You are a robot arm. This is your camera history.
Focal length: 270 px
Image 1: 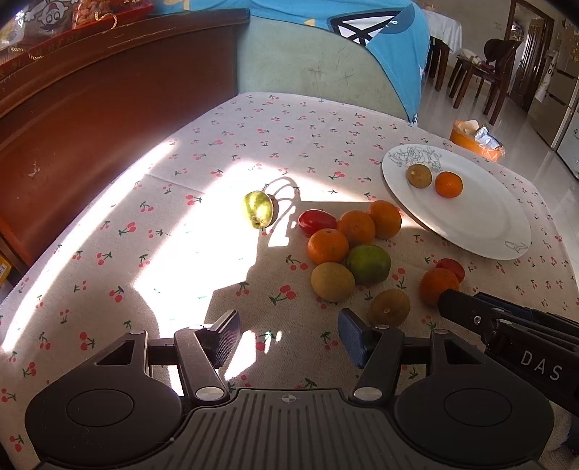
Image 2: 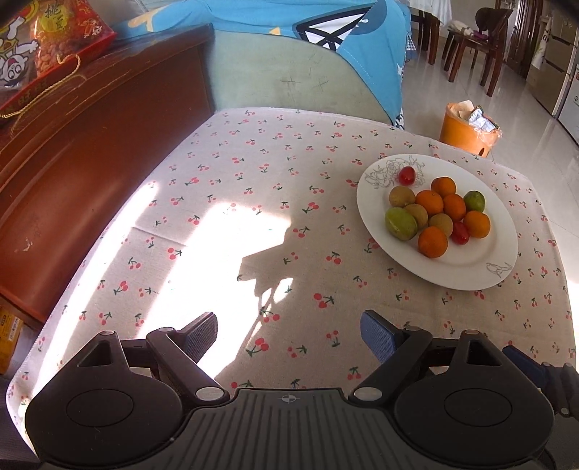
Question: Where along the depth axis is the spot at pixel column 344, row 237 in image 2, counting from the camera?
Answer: 26.9cm

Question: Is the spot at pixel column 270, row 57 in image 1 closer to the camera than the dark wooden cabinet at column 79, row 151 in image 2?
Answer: no

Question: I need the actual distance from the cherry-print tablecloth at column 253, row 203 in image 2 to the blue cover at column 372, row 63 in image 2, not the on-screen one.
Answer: 26.8cm

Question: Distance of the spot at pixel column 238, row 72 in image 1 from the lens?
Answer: 42.1cm

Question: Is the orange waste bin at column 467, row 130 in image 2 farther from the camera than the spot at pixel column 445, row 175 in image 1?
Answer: yes

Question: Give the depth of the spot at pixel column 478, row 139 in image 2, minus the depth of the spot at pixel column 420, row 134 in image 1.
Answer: 22.6cm

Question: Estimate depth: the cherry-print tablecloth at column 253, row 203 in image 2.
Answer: 29.8cm

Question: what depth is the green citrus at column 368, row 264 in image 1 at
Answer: 18.3cm

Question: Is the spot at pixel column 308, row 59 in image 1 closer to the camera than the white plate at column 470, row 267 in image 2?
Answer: no

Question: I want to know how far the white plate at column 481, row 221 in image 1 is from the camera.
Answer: 25.1cm

